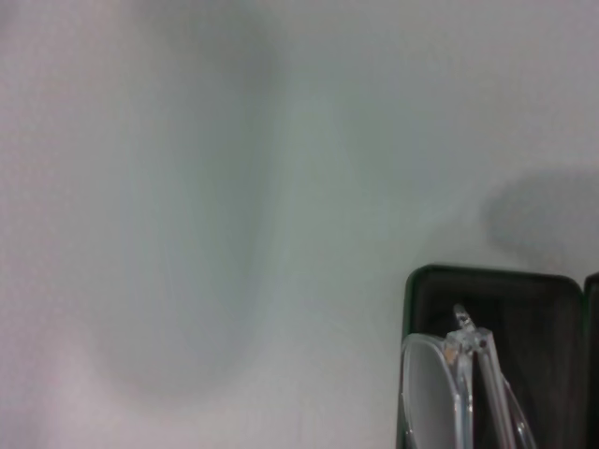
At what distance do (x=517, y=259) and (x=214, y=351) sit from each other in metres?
0.129

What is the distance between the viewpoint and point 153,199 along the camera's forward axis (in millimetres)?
241

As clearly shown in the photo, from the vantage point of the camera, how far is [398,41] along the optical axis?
9.66 inches

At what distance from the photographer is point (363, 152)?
241 mm

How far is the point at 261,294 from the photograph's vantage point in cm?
23.5

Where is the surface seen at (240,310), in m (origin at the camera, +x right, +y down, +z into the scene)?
(-0.027, 0.034, 0.235)

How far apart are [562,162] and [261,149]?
0.414 feet

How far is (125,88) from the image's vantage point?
24.6cm

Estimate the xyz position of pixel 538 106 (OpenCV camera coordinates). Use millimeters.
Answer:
(98, -51, 241)

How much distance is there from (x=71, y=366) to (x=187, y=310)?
5.2 centimetres

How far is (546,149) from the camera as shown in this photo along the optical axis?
23.9cm

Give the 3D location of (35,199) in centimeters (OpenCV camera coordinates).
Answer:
(-11.4, -1.2, 24.2)

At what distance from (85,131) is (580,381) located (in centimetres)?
22.3

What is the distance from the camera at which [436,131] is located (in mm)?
241

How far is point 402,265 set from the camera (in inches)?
9.26

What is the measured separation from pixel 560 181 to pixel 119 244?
186 mm

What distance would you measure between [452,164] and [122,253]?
14.4 cm

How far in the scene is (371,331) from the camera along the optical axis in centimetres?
23.2
